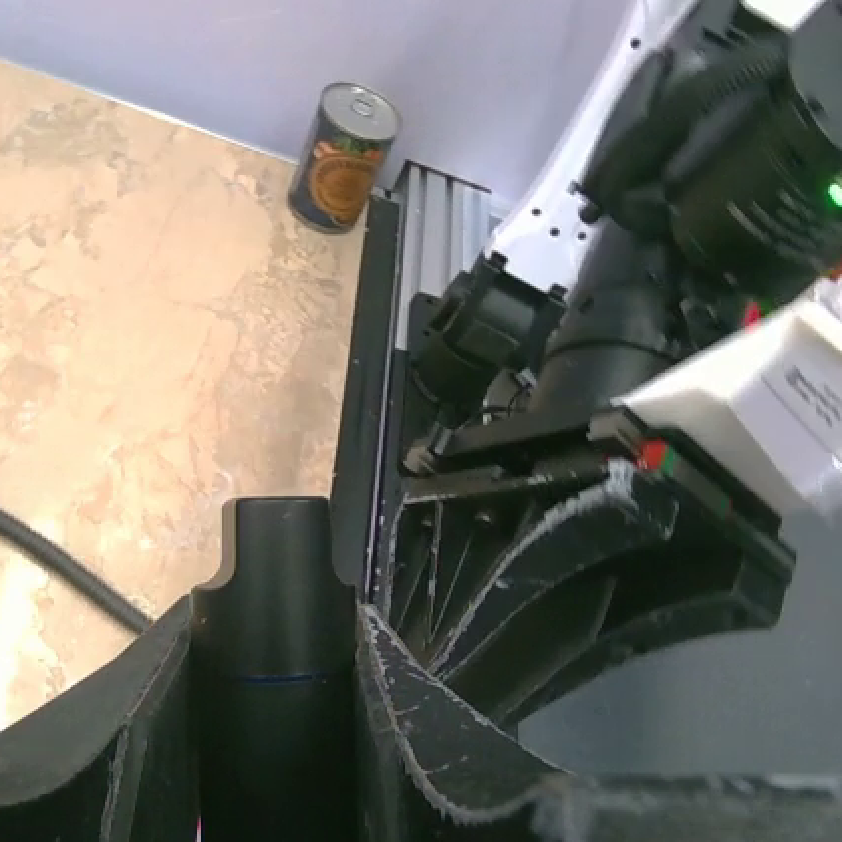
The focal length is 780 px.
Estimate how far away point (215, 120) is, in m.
0.799
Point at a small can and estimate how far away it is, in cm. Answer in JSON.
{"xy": [358, 124], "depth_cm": 65.5}
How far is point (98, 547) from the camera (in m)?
0.512
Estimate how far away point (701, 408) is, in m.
0.185
